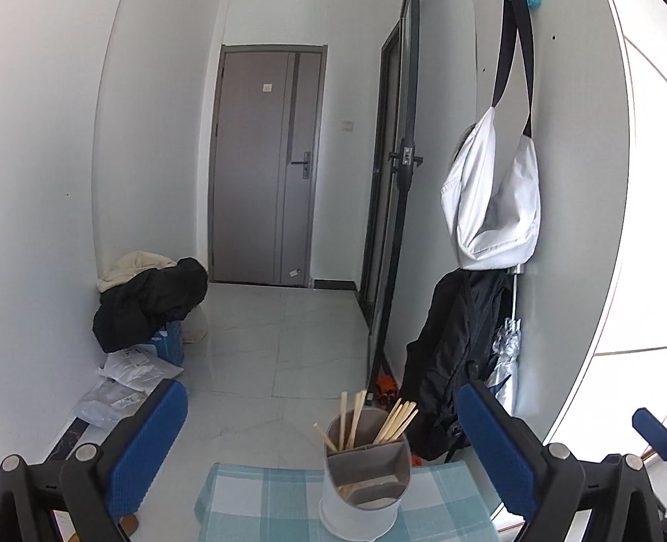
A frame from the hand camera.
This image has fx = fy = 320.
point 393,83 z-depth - 71.0 in
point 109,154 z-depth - 40.6 in
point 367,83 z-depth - 86.6 in
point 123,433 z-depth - 2.5 in
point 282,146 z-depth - 91.2 in
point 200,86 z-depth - 76.7 in
